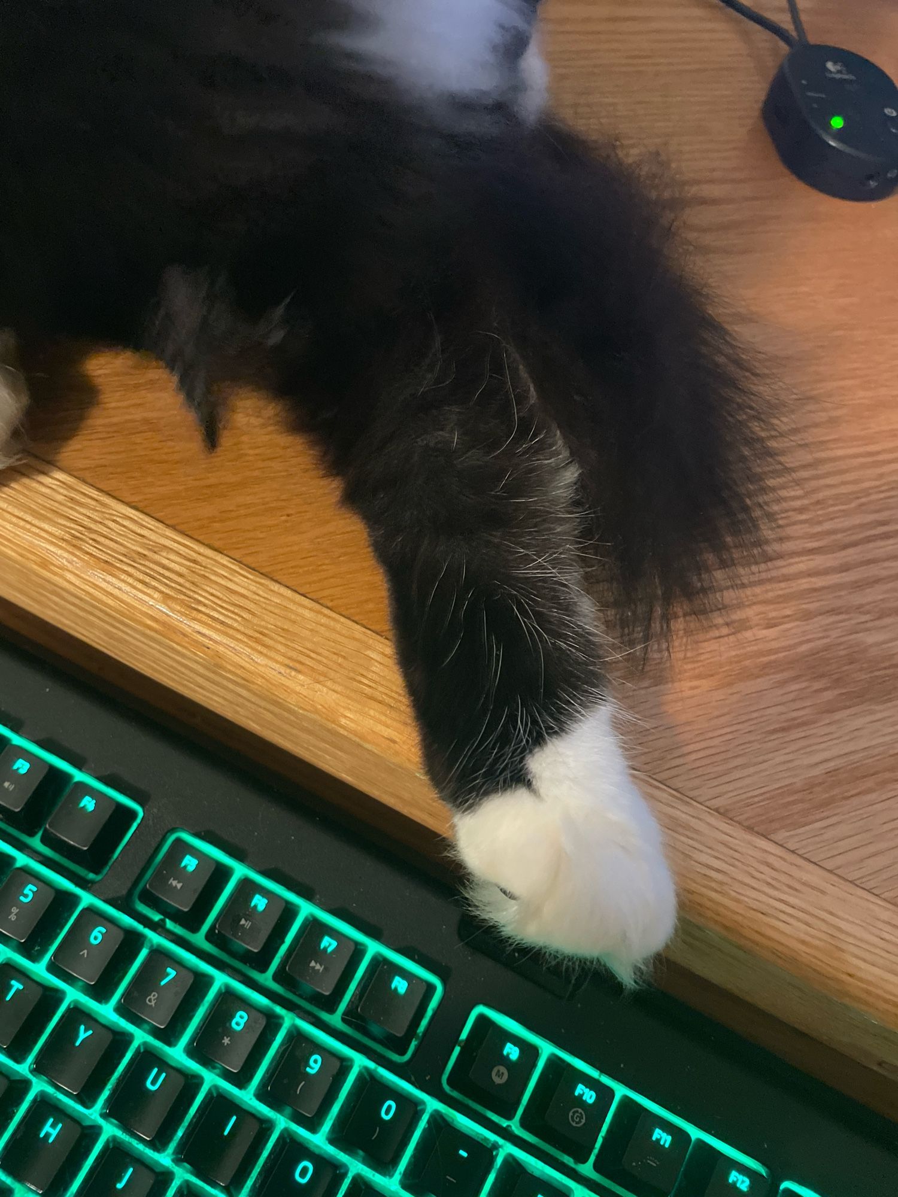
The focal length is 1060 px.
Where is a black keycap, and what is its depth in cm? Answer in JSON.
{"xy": [493, 1066], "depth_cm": 22.5}
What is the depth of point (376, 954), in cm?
23.5
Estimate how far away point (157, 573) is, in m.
0.251
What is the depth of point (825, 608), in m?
0.259
